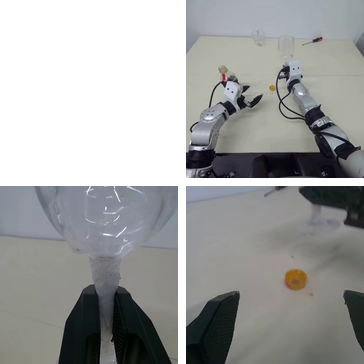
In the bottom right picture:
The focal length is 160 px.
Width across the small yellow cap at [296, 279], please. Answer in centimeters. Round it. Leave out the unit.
3

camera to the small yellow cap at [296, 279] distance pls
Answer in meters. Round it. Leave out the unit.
0.21

